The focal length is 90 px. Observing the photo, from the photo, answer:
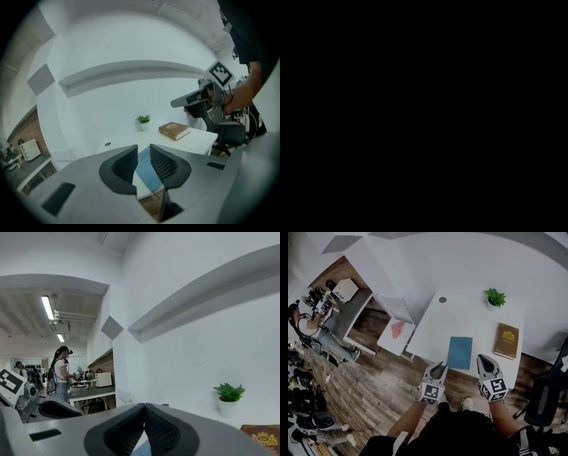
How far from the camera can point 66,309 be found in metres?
2.607

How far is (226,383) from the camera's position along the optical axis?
0.370 metres

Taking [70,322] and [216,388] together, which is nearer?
[216,388]

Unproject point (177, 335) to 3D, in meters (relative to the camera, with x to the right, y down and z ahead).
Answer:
(0.277, -0.064, 0.669)

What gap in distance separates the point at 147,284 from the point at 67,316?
2.755 meters

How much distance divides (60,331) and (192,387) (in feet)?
14.804

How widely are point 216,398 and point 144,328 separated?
0.863 metres

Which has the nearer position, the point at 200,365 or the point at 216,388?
the point at 216,388

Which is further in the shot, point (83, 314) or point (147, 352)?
point (83, 314)

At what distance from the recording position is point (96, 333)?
8.513ft

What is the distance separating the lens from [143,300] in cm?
77.3

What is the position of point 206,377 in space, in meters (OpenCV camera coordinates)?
(0.396, 0.193, 0.469)

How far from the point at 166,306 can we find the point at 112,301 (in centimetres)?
62.4

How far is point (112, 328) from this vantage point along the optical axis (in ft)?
3.582

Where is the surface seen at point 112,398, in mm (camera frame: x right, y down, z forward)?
(-622, 1161, 1820)

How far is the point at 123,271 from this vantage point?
1.254 metres

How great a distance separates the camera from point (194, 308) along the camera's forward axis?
567mm

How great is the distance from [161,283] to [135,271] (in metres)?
0.548

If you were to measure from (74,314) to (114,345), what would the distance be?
2.164 metres

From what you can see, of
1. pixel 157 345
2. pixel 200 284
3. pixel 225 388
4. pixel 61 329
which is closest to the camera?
pixel 225 388

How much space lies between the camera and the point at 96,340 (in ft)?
8.608

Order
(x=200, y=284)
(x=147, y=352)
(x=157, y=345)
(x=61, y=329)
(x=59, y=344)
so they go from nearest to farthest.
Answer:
1. (x=200, y=284)
2. (x=157, y=345)
3. (x=147, y=352)
4. (x=61, y=329)
5. (x=59, y=344)

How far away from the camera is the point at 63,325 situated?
9.501 feet
